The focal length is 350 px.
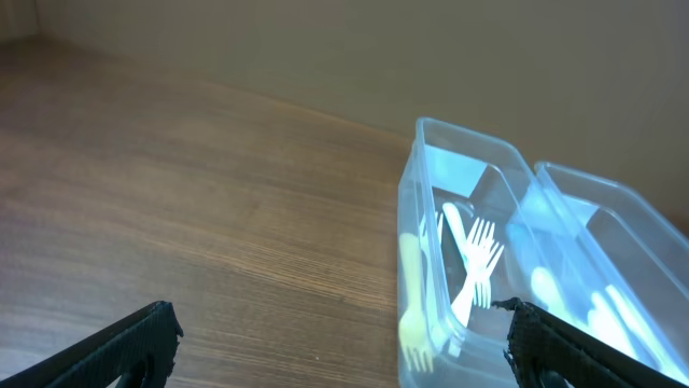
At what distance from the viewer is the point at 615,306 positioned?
254mm

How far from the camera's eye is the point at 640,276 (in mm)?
382

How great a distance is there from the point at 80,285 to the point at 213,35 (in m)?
0.443

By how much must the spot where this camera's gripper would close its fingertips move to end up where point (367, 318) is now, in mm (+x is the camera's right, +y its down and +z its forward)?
(20, 71, 202)

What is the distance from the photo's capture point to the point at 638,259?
386mm

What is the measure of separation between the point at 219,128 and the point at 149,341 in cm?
43.7

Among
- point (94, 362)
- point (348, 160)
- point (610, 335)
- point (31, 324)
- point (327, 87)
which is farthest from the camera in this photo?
point (327, 87)

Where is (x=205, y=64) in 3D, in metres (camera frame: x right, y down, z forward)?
(-0.236, -0.220, 0.585)

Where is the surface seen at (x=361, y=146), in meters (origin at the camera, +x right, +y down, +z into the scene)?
(0.025, -0.077, 0.550)

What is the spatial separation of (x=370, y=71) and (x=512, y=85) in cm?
22.8

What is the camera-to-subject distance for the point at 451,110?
1.939ft

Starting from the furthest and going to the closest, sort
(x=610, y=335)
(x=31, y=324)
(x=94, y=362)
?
(x=610, y=335) → (x=31, y=324) → (x=94, y=362)

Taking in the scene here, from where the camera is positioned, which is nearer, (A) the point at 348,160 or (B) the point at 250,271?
(B) the point at 250,271

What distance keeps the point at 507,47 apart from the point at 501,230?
0.282 m

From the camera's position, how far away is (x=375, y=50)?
21.49 inches

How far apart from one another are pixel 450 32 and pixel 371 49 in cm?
11.9

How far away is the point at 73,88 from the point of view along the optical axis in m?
0.465

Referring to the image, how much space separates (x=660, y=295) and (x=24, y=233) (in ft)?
1.936

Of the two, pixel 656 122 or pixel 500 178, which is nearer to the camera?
pixel 500 178

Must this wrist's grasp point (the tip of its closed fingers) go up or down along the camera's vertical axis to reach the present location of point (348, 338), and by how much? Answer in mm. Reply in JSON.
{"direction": "down", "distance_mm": 80}

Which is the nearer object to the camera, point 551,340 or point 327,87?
point 551,340

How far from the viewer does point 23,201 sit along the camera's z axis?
30.0cm

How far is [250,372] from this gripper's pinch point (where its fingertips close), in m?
0.178

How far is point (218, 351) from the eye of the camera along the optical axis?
0.242 meters

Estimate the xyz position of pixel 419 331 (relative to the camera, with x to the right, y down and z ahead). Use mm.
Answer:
(52, 96, 244)

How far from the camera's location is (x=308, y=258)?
334 mm

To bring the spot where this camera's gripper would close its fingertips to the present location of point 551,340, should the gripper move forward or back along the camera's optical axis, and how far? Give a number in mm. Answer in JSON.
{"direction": "back", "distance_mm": 19}
